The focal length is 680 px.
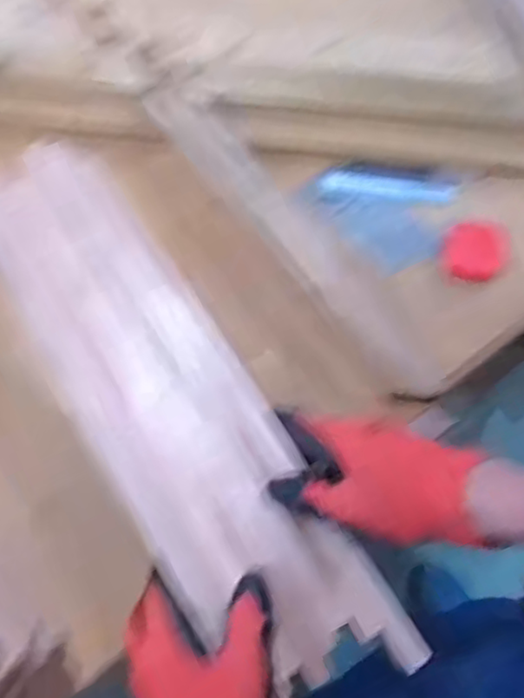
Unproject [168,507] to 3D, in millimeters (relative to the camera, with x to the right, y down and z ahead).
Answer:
(-64, 109, 464)

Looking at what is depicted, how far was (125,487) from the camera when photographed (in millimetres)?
472

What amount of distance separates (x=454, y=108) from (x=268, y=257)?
21.5 centimetres

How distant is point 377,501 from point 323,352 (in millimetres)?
160

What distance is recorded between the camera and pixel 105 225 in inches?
20.86

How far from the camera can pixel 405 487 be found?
1.334ft

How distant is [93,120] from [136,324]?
221 millimetres

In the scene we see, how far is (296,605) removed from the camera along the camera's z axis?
43.6 centimetres

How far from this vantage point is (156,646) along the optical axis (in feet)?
1.348

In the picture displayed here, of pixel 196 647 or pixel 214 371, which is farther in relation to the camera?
pixel 214 371

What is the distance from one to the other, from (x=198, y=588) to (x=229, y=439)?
102 mm

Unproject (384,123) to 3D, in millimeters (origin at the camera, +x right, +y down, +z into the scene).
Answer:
(110, -202, 612)

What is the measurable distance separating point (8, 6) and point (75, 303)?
35.1 centimetres

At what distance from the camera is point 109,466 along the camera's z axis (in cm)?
47.9

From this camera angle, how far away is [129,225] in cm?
52.8

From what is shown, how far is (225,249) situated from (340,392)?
161 millimetres

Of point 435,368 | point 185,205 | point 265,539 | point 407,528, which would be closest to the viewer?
point 407,528

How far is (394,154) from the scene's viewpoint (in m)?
0.613

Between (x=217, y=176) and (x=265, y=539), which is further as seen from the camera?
(x=217, y=176)

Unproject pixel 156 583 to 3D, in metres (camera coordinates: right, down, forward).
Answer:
(-0.070, 0.155, 0.444)

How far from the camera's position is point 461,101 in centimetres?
59.0

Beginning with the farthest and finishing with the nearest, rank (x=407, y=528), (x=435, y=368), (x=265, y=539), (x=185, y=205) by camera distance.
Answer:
(x=185, y=205)
(x=435, y=368)
(x=265, y=539)
(x=407, y=528)

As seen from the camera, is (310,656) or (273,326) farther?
(273,326)
